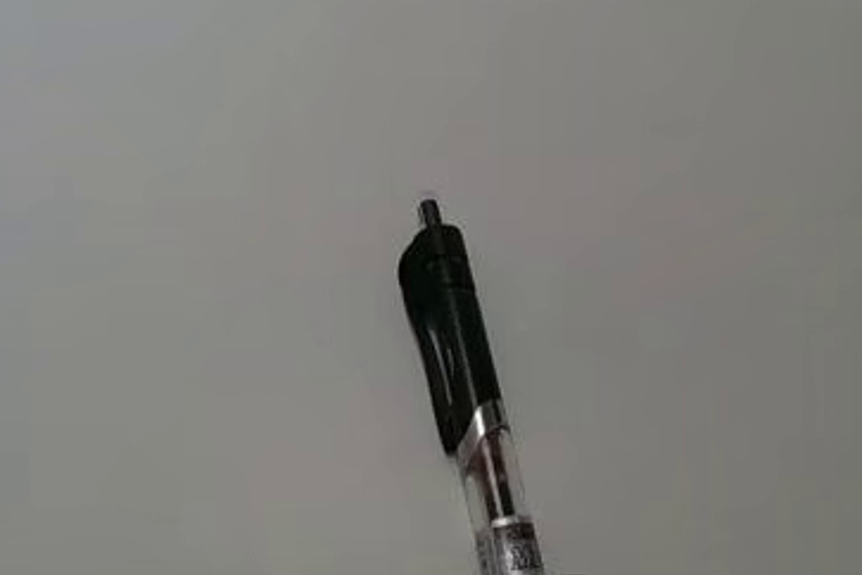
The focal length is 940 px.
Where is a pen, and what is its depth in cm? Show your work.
Pixel: (435, 281)
Endpoints: (435, 418), (502, 401)
Span in the image = sqrt((502 - 435)^2 + (418 - 401)^2) = 69 px
Actual span ≈ 1.4 cm
Distance = focal length * actual span / span in the image = 940 * 1.4 / 69 = 19.1 cm
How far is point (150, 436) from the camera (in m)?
0.190
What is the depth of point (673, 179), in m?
0.223
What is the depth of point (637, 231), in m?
0.216
